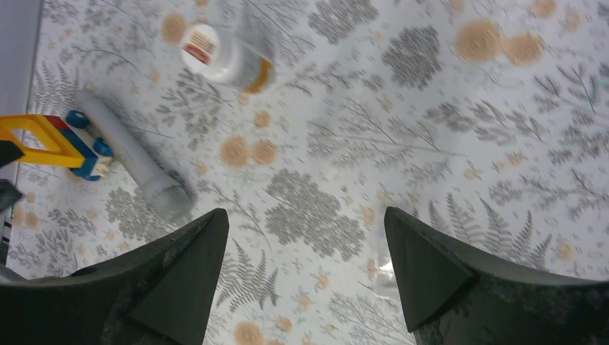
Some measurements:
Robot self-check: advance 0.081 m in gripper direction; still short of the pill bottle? yes
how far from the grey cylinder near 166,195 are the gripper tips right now 0.281 m
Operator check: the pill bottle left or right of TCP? left
